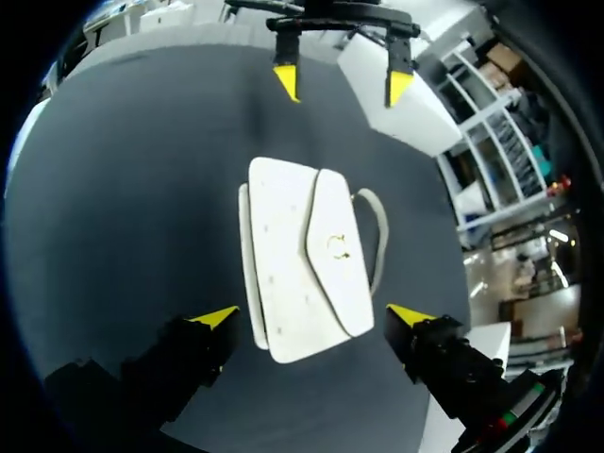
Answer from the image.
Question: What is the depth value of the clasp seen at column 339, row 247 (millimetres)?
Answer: 207 millimetres

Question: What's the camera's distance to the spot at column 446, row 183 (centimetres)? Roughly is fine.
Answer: 221 centimetres

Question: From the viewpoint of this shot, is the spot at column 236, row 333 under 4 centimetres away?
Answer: no

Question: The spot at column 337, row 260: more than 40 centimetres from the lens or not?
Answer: no

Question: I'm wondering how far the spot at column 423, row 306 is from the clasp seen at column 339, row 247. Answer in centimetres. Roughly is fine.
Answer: 27 centimetres

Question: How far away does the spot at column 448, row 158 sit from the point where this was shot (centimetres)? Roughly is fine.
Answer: 242 centimetres

